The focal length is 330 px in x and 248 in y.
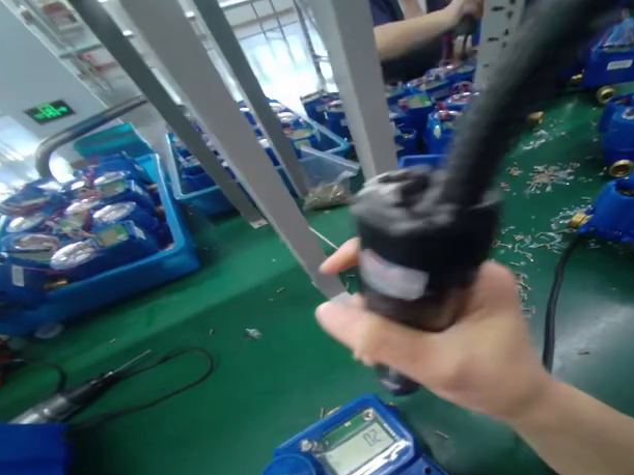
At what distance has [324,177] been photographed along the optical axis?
0.692m

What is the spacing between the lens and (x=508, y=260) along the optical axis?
43.0 centimetres

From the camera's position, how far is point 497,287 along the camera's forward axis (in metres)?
0.118

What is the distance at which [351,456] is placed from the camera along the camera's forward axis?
19.3cm

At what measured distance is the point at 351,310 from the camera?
0.115 meters

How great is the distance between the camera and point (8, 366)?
1.691 ft

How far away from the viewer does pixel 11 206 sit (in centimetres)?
74.0

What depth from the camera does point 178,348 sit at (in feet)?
1.582

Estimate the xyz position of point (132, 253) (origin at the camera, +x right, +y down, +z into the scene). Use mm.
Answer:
(-277, 41, 557)

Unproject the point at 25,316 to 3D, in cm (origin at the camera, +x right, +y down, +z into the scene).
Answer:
(-43.3, 16.6, 54.5)

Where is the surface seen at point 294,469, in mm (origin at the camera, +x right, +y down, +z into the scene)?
(-18, 204, 185)

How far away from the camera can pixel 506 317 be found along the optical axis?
0.114m

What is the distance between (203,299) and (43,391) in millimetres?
250
